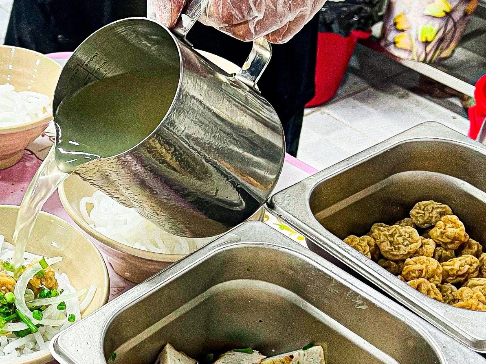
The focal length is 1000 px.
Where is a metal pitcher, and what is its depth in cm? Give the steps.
Location: (192, 134)
Opposite edges: (111, 25), (246, 217)
Size in pixels = √((246 - 111)² + (217 - 25)²) = 235 px
Physical size ≈ 17.9 cm
Distance from the camera = focal length × physical size / size in pixels = 1000 × 17.9 / 235 = 76.2 cm
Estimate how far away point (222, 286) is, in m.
0.786
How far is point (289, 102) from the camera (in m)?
1.176
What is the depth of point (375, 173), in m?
0.871
